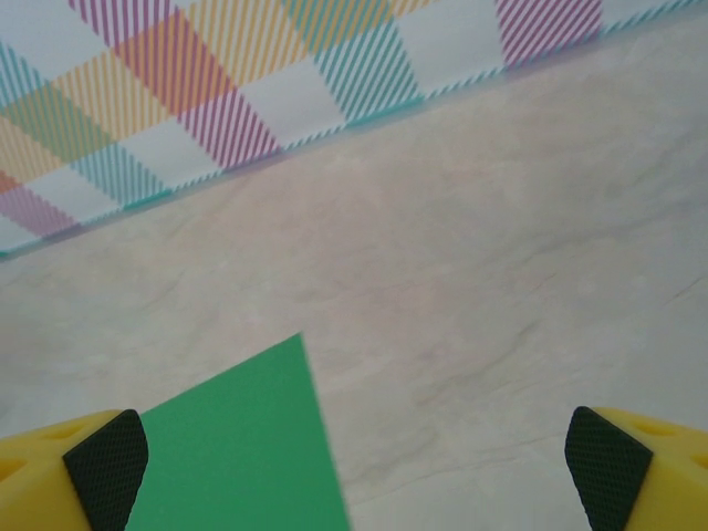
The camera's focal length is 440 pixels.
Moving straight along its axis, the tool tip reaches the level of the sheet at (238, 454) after 6.4 inches.
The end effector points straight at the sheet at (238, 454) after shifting 3.4 inches left and 7.9 inches down.
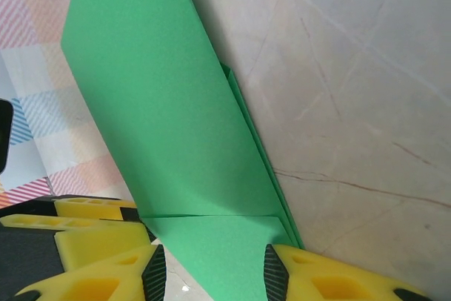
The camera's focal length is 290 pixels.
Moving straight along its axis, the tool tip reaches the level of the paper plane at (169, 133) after 1.4 inches.
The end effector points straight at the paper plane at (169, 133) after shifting 0.7 inches left and 1.1 inches up.
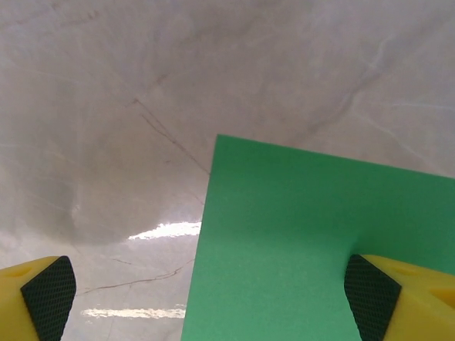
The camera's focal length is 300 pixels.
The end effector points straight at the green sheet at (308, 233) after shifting 1.2 inches right and 0.4 inches up.
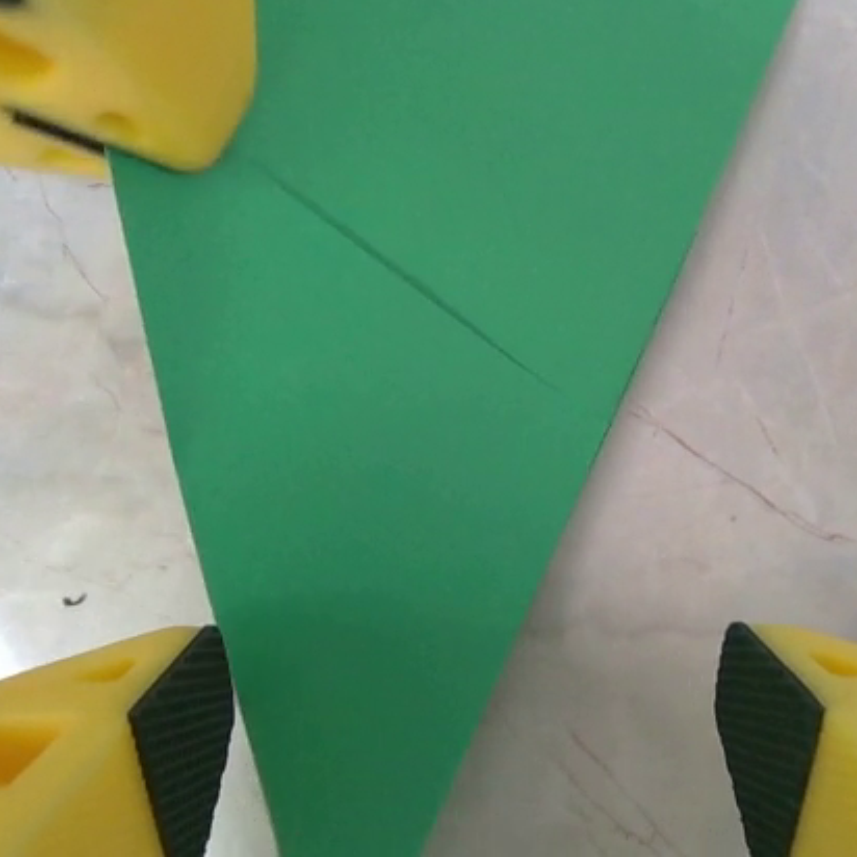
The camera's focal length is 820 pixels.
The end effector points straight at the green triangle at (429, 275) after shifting 0.2 inches left and 1.2 inches up.
